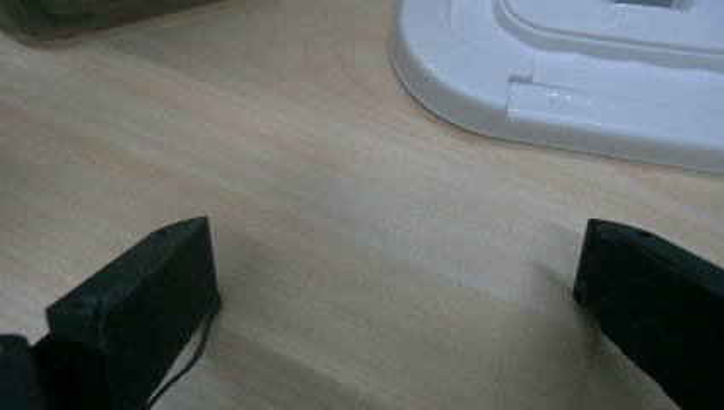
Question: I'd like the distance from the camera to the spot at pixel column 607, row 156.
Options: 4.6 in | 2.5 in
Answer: 4.6 in

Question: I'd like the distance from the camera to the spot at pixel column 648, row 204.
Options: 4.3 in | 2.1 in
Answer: 4.3 in

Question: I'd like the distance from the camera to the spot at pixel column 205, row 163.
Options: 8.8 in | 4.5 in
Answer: 4.5 in

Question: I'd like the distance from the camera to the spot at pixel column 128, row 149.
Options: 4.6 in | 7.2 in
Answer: 4.6 in

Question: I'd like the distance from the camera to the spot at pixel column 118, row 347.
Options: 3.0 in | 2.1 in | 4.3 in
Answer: 2.1 in

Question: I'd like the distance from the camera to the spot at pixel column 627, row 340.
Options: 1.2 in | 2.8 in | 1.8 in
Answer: 2.8 in

